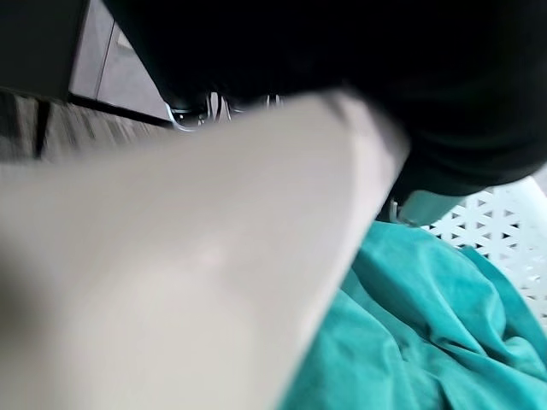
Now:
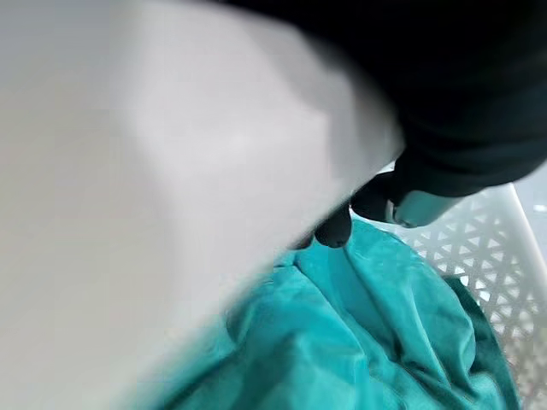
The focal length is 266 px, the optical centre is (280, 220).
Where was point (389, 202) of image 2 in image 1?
on the gripper
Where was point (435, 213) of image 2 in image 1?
on the gripper
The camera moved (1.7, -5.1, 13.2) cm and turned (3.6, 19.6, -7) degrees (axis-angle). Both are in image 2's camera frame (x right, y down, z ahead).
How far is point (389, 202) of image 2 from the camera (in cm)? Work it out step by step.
In image 1: it moves with the camera, so can't triangulate
Depth by eye ~ 9.4 cm
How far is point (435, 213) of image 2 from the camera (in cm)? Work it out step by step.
In image 1: it moves with the camera, so can't triangulate
Depth by eye ~ 8.9 cm
